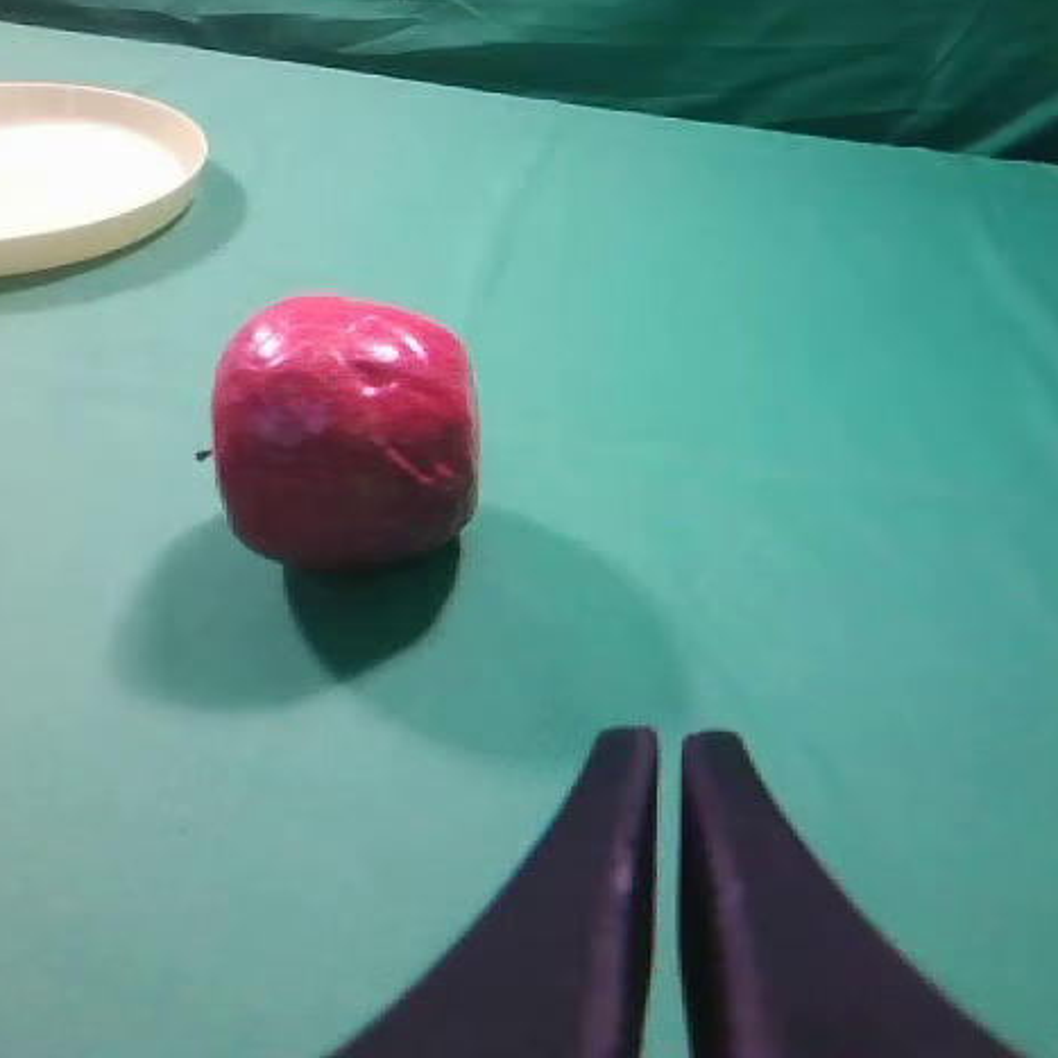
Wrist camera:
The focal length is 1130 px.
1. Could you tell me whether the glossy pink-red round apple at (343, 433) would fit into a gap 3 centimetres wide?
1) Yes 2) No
2
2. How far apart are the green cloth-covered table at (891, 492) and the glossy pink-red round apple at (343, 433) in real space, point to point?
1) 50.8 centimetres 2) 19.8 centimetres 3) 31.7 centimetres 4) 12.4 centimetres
2
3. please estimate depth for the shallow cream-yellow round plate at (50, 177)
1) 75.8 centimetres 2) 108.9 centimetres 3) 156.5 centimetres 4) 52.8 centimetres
4
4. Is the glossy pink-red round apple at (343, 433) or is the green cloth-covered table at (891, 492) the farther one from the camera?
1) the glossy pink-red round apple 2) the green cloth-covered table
2
